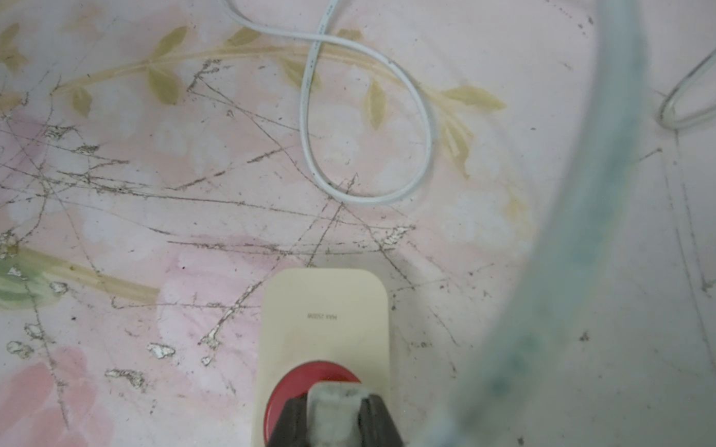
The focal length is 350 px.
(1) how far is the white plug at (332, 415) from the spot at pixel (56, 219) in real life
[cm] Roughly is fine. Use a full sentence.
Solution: The distance separating the spot at pixel (56, 219) and the white plug at (332, 415) is roughly 18 cm.
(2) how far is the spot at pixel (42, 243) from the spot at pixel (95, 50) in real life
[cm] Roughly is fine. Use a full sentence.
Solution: The distance separating the spot at pixel (95, 50) and the spot at pixel (42, 243) is roughly 11 cm.
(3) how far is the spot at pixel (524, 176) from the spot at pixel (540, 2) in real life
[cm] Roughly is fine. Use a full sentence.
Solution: The distance separating the spot at pixel (540, 2) and the spot at pixel (524, 176) is roughly 9 cm.
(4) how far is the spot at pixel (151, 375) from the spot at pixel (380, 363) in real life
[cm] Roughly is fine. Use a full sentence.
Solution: The distance separating the spot at pixel (380, 363) and the spot at pixel (151, 375) is roughly 10 cm.
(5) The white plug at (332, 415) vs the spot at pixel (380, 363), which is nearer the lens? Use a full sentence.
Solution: Checking the white plug at (332, 415) against the spot at pixel (380, 363), the one with less depth is the white plug at (332, 415).
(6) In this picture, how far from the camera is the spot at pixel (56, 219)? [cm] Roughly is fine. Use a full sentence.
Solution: Measured from the camera, the spot at pixel (56, 219) is 17 cm away.
